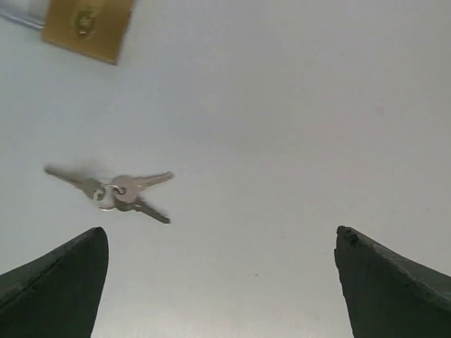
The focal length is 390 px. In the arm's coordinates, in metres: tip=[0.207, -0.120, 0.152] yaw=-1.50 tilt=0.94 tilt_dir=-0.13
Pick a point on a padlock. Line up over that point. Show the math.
Padlock: pixel (84, 25)
Spot straight below the gripper: (171, 220)
Offset right in the picture ~ -0.060 m
Offset up in the picture ~ 0.131 m
Picture right, in the arm's axes = (cos(yaw), sin(yaw)) = (cos(-1.50), sin(-1.50)) = (0.071, -0.997)
Picture up, in the arm's axes = (-sin(yaw), cos(yaw)) = (0.997, 0.071)
Move = offset right * picture right + offset up * picture up = -0.060 * (0.071, -0.997) + 0.131 * (0.997, 0.071) = (0.126, 0.069) m
New position = tip + move = (0.207, -0.120) + (0.126, 0.069) = (0.333, -0.051) m
Distance to move = sqrt(0.126**2 + 0.069**2) = 0.144 m
Lined up to begin with (within 0.02 m)? 0.144 >= 0.02, so no
